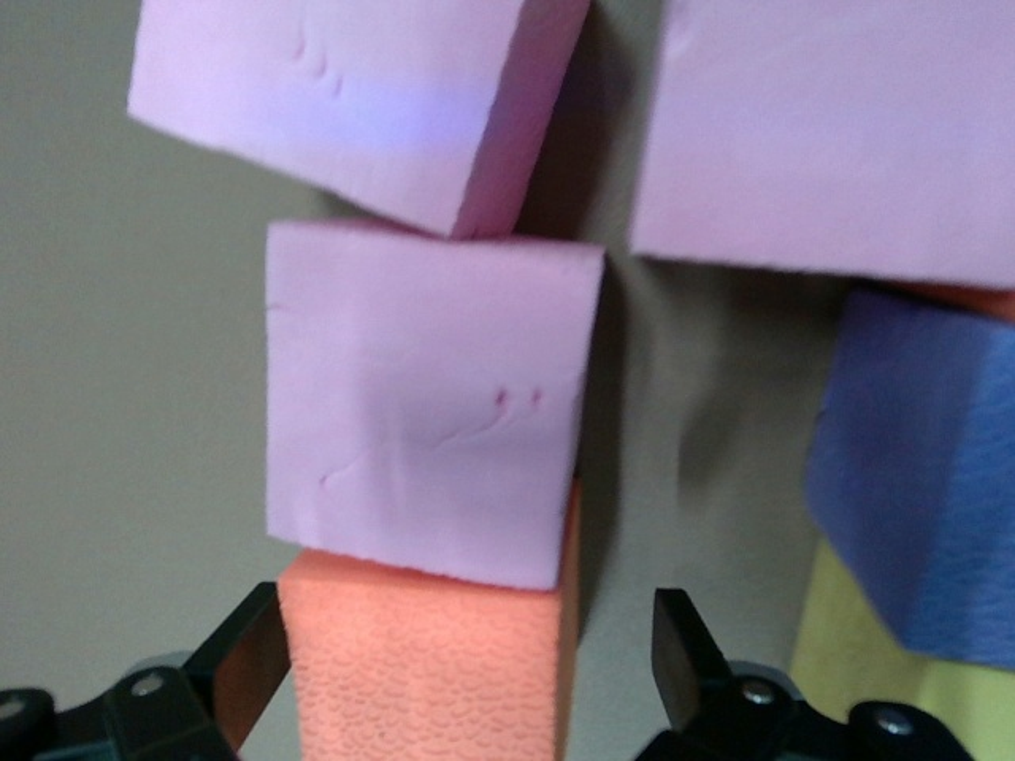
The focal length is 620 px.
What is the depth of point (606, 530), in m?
0.17
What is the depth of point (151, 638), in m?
0.21
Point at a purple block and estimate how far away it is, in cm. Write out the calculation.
Pixel: (928, 476)
Endpoints: (909, 298), (909, 649)
Size in the image = 649 - 298 = 351 px
Actual size ≈ 6.5 cm
Depth = focal length * actual size / size in the image = 620 * 6.5 / 351 = 11.5 cm
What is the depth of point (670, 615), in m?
0.14
